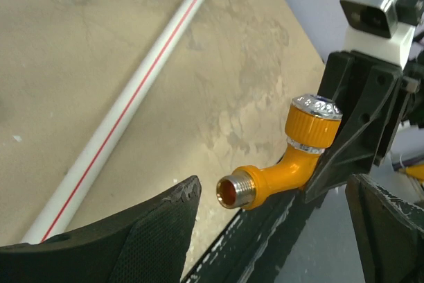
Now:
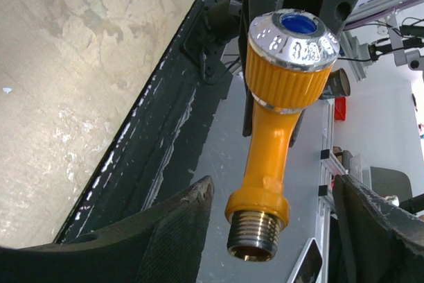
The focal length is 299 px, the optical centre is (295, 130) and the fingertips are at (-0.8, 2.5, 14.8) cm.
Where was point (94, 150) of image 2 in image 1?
[211, 231]
